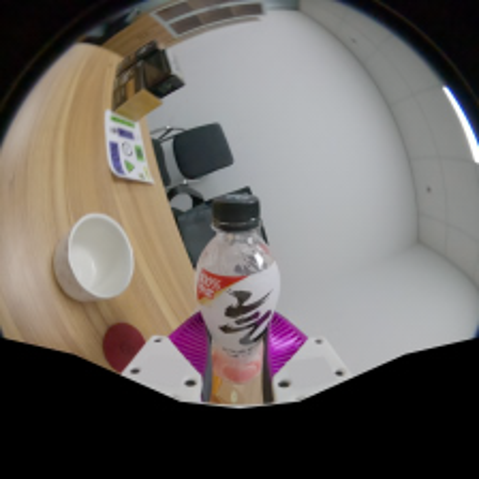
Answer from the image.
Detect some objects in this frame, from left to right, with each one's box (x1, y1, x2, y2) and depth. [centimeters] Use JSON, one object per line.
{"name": "white cup", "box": [53, 214, 135, 302], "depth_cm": 20.0}
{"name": "dark red coaster", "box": [103, 323, 145, 372], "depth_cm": 19.8}
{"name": "white printed paper", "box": [105, 109, 154, 184], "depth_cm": 32.2}
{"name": "black chair", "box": [150, 124, 233, 197], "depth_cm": 119.9}
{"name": "black chair", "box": [171, 186, 252, 267], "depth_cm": 101.9}

